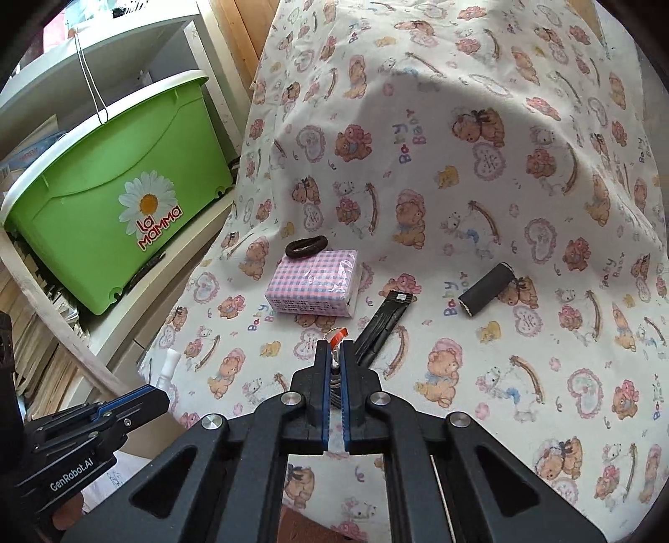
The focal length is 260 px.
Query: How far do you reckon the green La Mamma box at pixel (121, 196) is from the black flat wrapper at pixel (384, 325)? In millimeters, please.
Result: 413
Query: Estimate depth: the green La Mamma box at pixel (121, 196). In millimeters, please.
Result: 281
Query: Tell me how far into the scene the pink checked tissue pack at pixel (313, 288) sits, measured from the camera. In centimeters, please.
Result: 19.7
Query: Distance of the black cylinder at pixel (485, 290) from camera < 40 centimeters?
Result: Yes
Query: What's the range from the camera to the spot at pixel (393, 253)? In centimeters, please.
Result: 21.0
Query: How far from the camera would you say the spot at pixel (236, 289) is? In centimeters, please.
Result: 26.5
